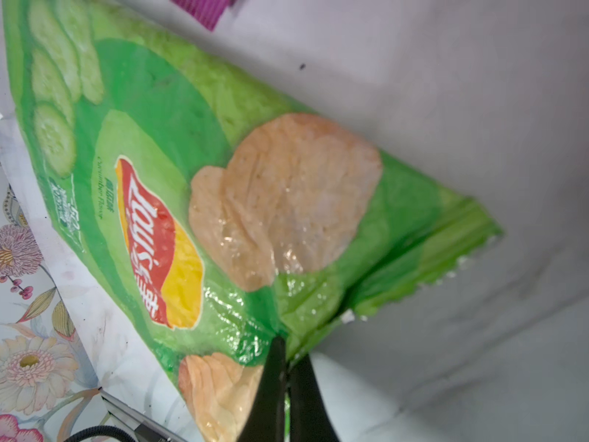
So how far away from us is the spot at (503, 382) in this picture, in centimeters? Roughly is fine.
7 centimeters
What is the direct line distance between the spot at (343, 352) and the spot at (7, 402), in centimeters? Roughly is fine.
61 centimeters
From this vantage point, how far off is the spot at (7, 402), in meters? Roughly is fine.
0.39 meters
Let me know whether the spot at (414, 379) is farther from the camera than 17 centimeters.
No
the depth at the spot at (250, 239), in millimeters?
76 millimeters
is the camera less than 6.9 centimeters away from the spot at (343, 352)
No
